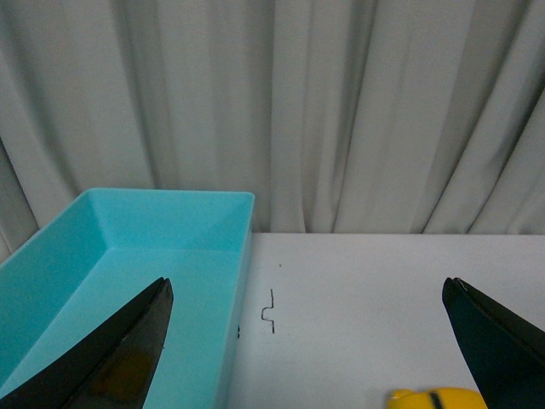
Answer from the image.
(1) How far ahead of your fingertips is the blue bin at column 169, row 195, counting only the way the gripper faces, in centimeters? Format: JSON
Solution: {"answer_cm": 35.0}
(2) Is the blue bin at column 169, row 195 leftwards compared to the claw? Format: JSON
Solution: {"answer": true}
